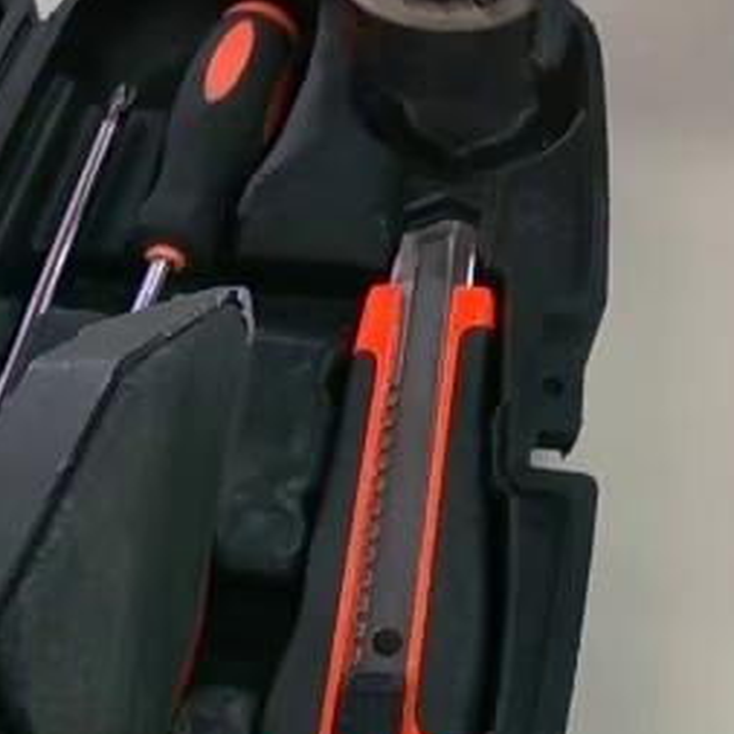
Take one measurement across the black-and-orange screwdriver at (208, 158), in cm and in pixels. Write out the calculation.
Physical size ≈ 2.1 cm
Endpoints: (167, 142), (251, 175)
Apparent size = √((251 − 167)² + (175 − 142)²) = 90 px
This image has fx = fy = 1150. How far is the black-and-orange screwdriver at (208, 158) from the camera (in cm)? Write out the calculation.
Distance from the camera = focal length × physical size ÷ apparent size = 1150 × 2.1 ÷ 90 = 26.8 cm
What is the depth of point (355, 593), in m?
0.212
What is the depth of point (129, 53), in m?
0.299
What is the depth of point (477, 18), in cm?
26.8
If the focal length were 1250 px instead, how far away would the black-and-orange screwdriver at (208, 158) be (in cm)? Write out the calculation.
Distance from the camera = focal length × physical size ÷ apparent size = 1250 × 2.1 ÷ 90 = 29.2 cm
